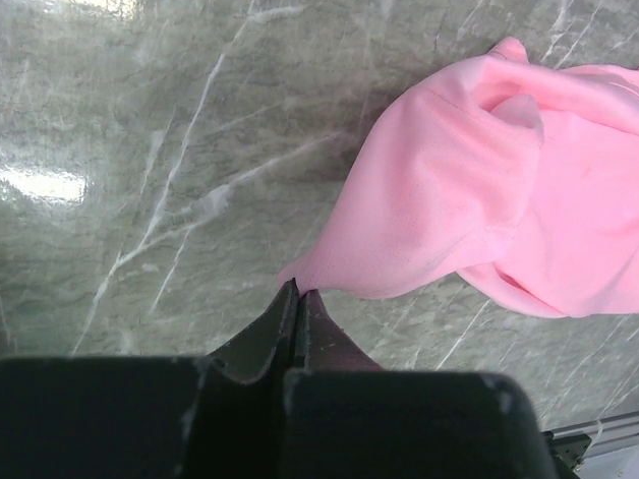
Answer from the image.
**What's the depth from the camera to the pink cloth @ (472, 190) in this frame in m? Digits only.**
0.190

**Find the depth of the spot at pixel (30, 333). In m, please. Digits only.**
0.216

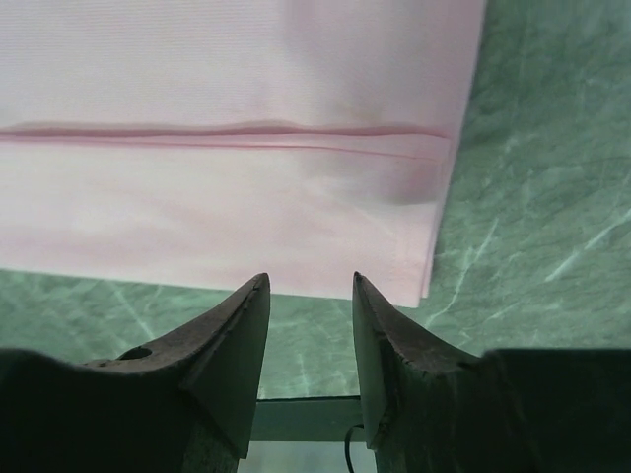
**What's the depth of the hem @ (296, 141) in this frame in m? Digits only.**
0.163

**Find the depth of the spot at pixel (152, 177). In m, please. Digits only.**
0.189

